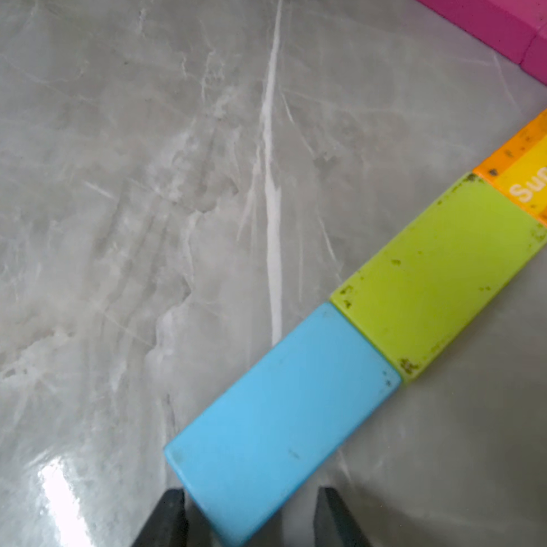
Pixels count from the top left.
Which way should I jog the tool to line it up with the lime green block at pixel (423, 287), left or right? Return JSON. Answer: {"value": "right"}
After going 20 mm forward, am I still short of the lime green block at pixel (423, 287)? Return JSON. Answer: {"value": true}
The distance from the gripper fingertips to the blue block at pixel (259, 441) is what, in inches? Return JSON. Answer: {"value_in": 0.7}
